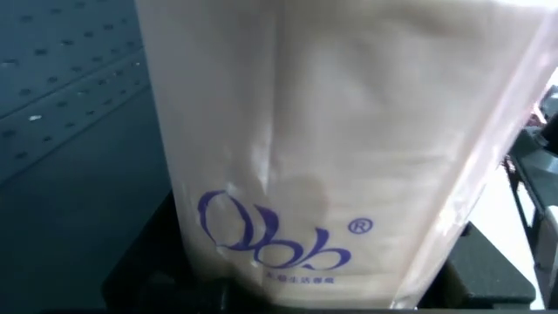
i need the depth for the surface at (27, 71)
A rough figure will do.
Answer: Around 224 mm
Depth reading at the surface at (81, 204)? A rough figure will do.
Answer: Around 239 mm
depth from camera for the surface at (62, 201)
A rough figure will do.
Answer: Around 237 mm
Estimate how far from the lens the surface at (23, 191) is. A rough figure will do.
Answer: Around 232 mm
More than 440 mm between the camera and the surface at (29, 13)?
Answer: No
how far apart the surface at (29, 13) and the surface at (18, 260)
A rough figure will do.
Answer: Around 183 mm
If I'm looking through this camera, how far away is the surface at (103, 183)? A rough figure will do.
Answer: Around 258 mm
